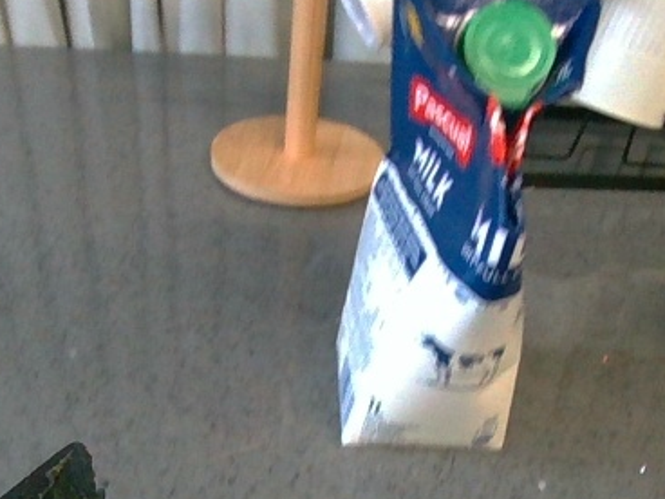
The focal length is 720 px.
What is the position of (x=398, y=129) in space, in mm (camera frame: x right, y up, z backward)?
(26, 48, -294)

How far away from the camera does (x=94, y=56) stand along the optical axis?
2.232ft

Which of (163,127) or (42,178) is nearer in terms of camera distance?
(42,178)

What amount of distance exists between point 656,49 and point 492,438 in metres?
0.299

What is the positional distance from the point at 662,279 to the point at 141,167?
0.360 m

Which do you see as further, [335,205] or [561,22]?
[335,205]

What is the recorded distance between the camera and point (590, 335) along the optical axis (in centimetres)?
40.7

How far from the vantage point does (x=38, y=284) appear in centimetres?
39.3

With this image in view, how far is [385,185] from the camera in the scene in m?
0.314

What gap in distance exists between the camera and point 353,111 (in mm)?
638

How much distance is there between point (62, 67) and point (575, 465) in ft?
1.785

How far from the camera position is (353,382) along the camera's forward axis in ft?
1.033

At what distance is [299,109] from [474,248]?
0.289 m

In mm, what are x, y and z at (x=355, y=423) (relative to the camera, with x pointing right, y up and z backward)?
(10, -77, -313)

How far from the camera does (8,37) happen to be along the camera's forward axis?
2.244ft

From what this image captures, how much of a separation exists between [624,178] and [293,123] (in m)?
0.256

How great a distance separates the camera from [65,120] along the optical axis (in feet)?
1.857

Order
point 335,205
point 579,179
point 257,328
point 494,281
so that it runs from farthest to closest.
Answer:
1. point 579,179
2. point 335,205
3. point 257,328
4. point 494,281

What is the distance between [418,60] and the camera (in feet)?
0.838

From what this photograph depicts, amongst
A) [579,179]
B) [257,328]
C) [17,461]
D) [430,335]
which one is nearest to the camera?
[430,335]

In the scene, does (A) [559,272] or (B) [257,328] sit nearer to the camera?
(B) [257,328]

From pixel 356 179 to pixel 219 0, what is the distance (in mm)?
285

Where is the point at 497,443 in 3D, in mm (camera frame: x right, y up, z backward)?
(75, -88, -323)
